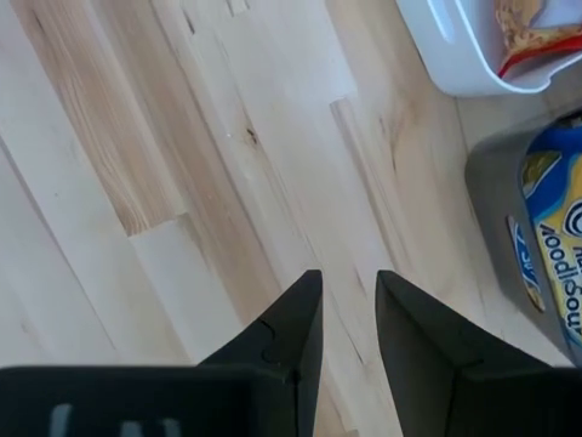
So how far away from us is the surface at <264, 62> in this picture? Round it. Close to 0.24 meters.
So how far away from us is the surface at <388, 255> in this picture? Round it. Close to 0.26 meters.
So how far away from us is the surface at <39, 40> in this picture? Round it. Close to 0.24 meters.
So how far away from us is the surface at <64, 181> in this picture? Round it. Close to 0.26 meters.
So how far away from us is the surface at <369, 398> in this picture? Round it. Close to 0.28 meters.
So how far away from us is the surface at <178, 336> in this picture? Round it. Close to 0.27 meters.
